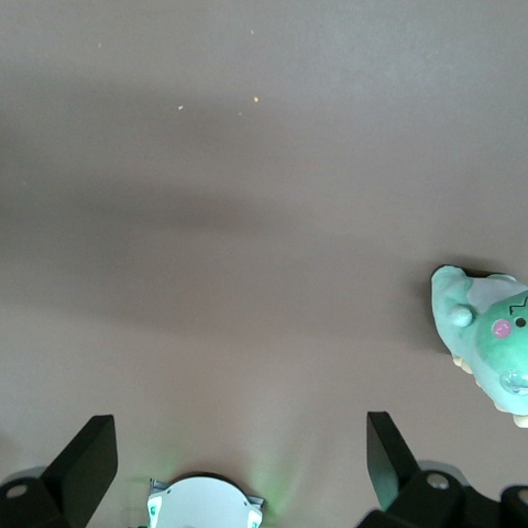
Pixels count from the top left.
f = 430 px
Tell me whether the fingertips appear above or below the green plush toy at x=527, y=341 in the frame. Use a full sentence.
In the frame, the fingertips are below the green plush toy at x=527, y=341.
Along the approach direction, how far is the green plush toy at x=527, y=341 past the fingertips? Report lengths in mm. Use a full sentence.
The along-axis distance from the fingertips to the green plush toy at x=527, y=341 works out to 200 millimeters.
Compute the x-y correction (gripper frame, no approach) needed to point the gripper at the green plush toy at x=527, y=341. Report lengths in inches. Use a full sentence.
In the end effector's frame, pointing the fingers straight at the green plush toy at x=527, y=341 calls for a shift of 9.3 inches to the right and 1.2 inches down.
